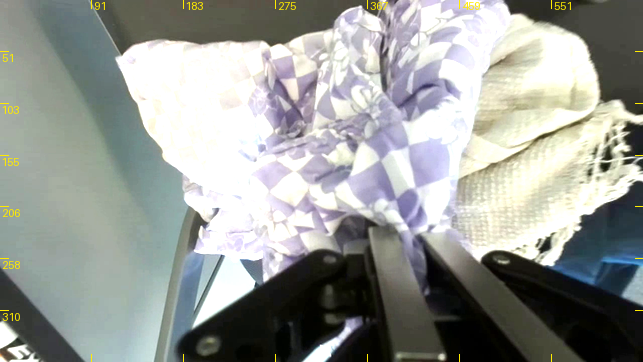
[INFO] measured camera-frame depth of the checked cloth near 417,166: 13.8 centimeters.
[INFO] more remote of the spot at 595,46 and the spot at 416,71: The spot at 595,46.
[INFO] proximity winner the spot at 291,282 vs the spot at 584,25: The spot at 291,282.
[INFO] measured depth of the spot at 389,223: 13.7 centimeters.
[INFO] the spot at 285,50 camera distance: 24.8 centimeters.
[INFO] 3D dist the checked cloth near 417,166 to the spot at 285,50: 15.1 centimeters.
